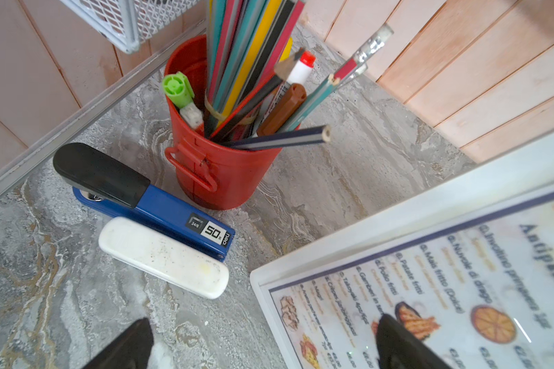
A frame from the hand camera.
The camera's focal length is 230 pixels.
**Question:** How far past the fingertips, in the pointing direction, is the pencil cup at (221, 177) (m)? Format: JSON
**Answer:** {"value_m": 0.101}

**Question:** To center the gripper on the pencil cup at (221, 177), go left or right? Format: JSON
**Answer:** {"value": "left"}

